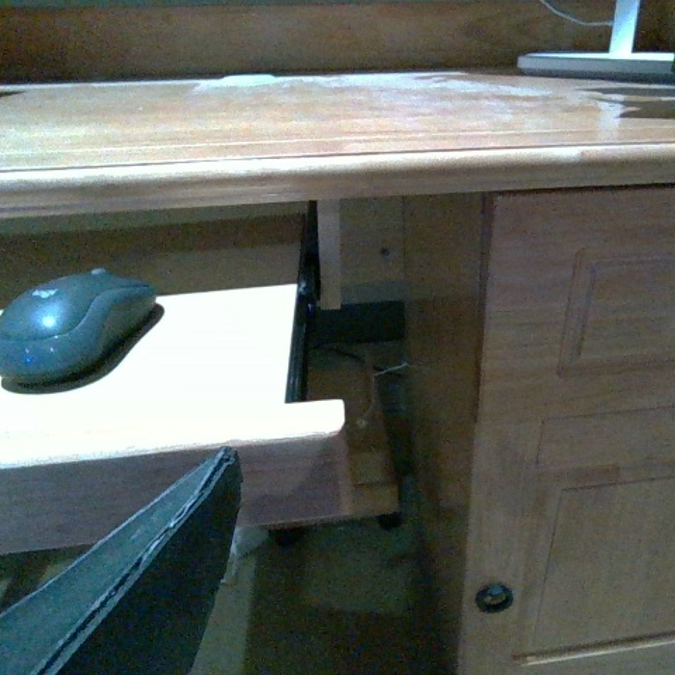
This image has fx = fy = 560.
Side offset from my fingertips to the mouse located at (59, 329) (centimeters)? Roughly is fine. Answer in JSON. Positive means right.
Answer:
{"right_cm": -18}
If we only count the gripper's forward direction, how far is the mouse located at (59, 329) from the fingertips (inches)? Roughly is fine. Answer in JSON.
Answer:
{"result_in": 6}
